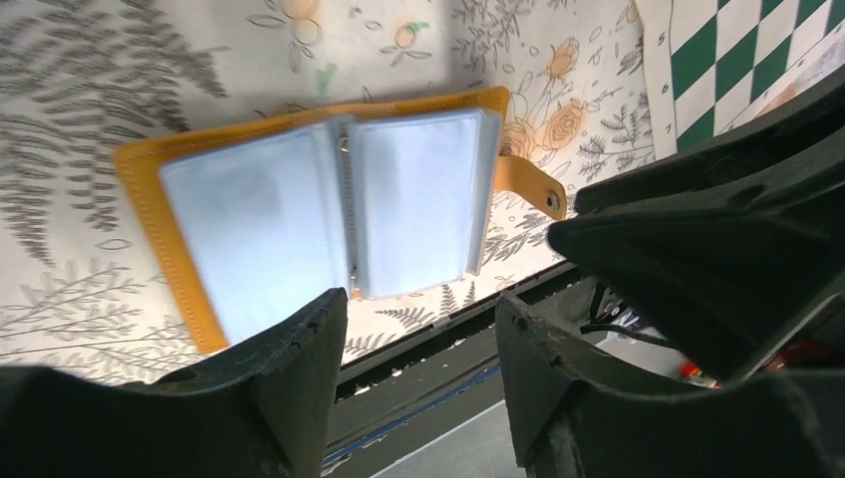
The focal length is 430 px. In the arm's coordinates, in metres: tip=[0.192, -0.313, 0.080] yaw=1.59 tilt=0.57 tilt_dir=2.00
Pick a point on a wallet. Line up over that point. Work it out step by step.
Wallet: pixel (294, 204)
Spot straight below the gripper: (352, 216)
Error right in the image ≈ -0.023 m
Error up in the image ≈ 0.012 m
Image right, in the arm's axes = (cos(yaw), sin(yaw)) = (cos(1.59), sin(1.59)) = (-0.019, 1.000)
Image up, in the arm's axes = (-sin(yaw), cos(yaw)) = (-1.000, -0.019)
Move = error right × image right + error up × image up = -0.023 × (-0.019, 1.000) + 0.012 × (-1.000, -0.019) = (-0.012, -0.023) m
Target = tip + move = (0.192, -0.313) + (-0.012, -0.023) = (0.180, -0.336) m
Distance to move = √((-0.012)² + (-0.023)²) = 0.026 m
Lined up before moving (within 0.02 m)? 0.026 ≥ 0.02, so no
